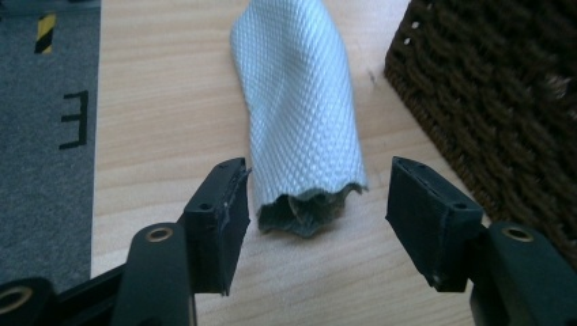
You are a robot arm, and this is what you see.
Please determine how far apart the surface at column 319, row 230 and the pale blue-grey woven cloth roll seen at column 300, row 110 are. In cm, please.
6.1 cm

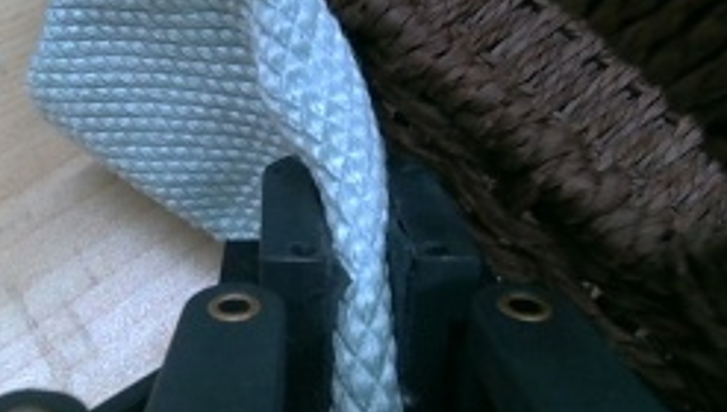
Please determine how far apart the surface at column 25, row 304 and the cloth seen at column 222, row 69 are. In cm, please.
7.6 cm

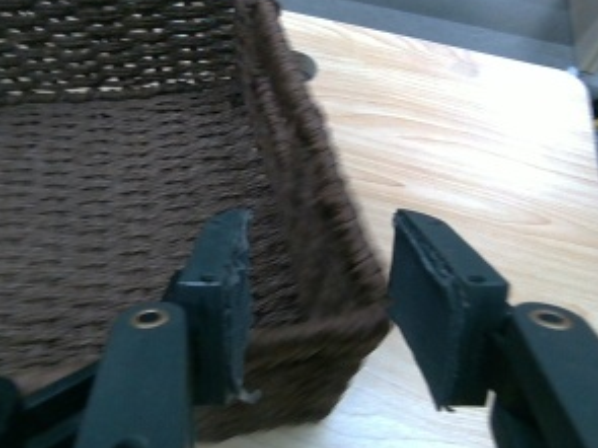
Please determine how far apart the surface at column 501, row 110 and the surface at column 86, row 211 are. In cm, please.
32.1 cm

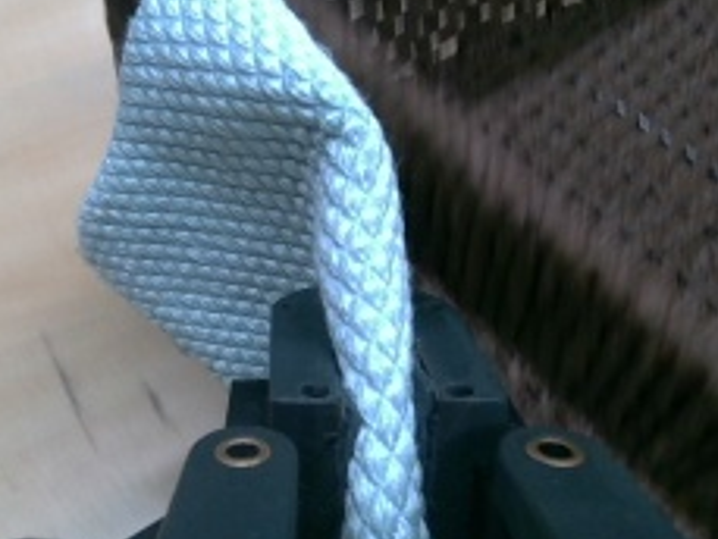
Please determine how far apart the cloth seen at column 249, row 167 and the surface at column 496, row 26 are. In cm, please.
22.0 cm

